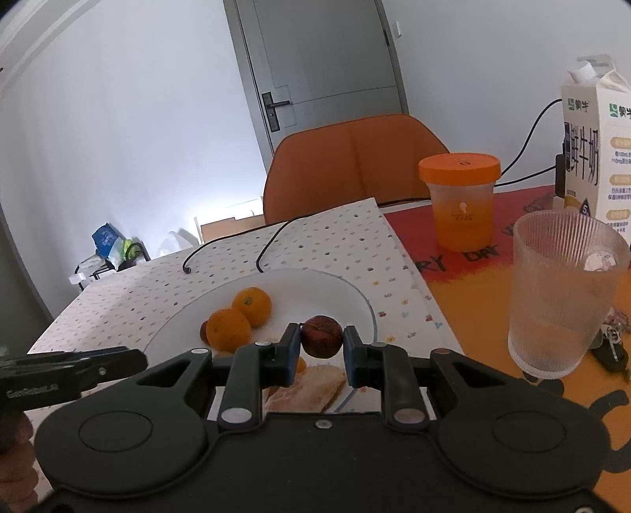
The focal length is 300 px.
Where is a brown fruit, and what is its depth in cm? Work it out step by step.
Position in the image: (320, 334)
Opposite edges: (321, 315), (321, 358)
Size in pixels = 358 - 315 = 43 px
Actual size: about 1.9 cm
Distance from the camera = focal length * actual size / size in pixels = 300 * 1.9 / 43 = 13.3 cm
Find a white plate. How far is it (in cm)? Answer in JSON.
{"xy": [301, 294], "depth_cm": 27.8}
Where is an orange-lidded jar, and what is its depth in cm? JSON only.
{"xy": [461, 180], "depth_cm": 28.0}
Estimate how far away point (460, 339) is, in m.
0.22
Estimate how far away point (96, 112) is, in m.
1.31
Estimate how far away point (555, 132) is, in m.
0.52
